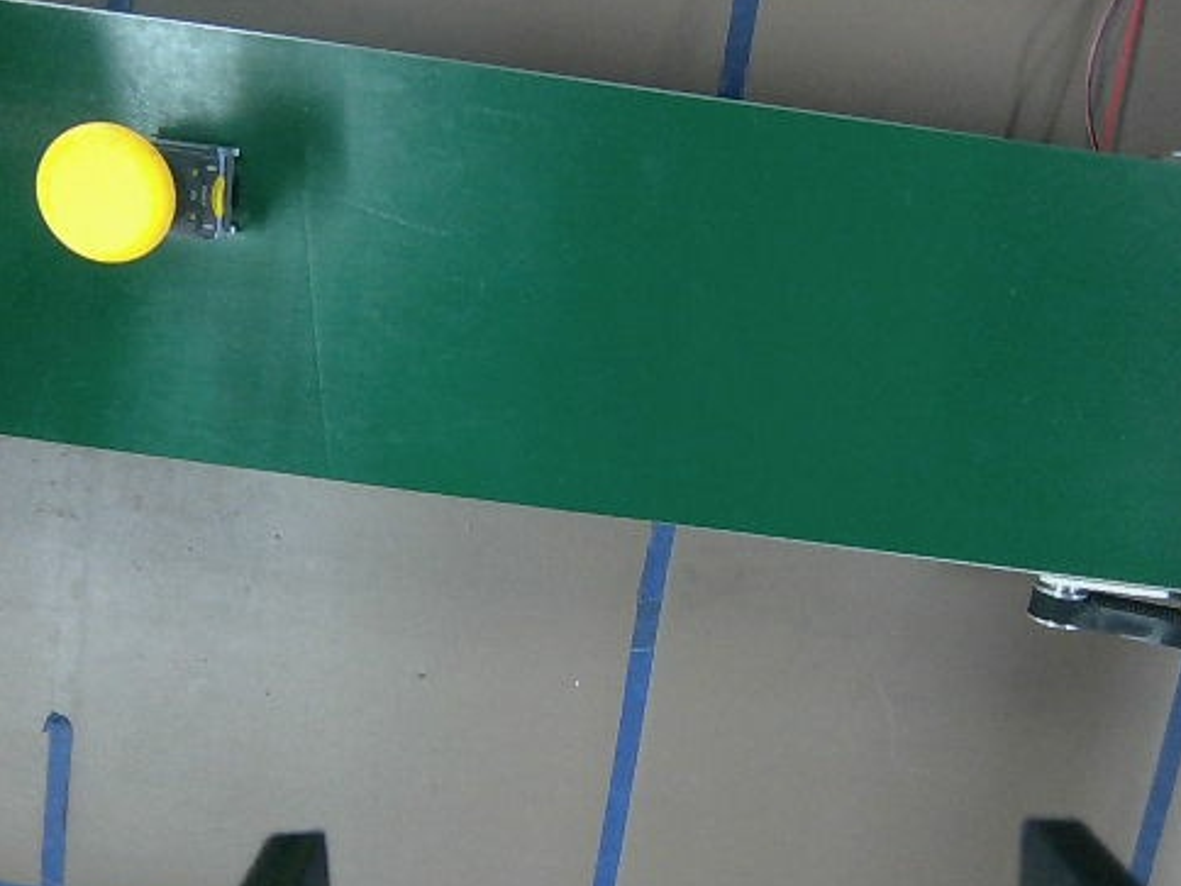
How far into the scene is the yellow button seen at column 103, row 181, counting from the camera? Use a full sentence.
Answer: The depth of the yellow button seen at column 103, row 181 is 34.3 centimetres.
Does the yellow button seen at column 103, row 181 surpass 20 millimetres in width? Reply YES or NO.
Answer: YES
